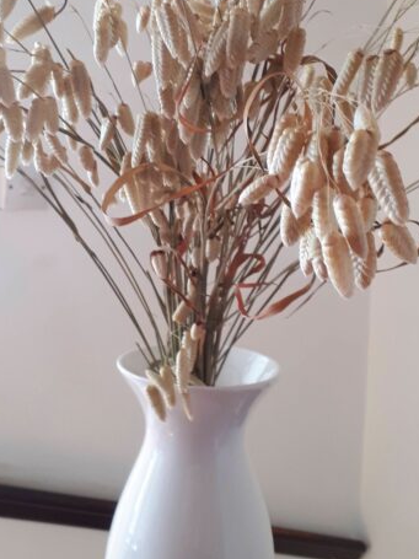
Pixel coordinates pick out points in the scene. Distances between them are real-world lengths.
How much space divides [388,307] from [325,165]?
146 centimetres

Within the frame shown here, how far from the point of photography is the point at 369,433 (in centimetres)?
203

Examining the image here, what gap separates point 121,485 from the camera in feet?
5.39

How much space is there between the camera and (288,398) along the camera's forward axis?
74.4 inches

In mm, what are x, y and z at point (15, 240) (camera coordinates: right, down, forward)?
(-348, -71, 1453)

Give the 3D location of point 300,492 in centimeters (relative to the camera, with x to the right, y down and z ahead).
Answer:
(21, 50, 196)

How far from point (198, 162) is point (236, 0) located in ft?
0.64

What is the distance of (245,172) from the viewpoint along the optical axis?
2.74ft

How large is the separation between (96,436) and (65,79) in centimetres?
101

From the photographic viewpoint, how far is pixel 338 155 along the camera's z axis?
0.54 metres

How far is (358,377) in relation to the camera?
79.1 inches

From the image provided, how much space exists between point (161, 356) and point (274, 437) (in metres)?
1.03

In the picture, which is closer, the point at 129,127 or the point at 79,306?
the point at 129,127

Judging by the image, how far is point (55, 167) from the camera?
0.78 m

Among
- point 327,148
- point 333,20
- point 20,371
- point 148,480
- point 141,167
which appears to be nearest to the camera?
point 327,148

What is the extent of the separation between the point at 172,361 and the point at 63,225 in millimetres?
705

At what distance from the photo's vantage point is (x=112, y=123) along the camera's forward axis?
75cm

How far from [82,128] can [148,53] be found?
22 cm

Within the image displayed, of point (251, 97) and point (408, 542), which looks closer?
point (251, 97)

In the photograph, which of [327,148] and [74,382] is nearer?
[327,148]

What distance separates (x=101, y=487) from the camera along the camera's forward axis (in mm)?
1623

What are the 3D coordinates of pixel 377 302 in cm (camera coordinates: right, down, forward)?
(40, 6, 197)

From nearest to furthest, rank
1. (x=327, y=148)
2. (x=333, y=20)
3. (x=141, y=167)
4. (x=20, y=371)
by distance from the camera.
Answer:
(x=327, y=148) < (x=141, y=167) < (x=20, y=371) < (x=333, y=20)
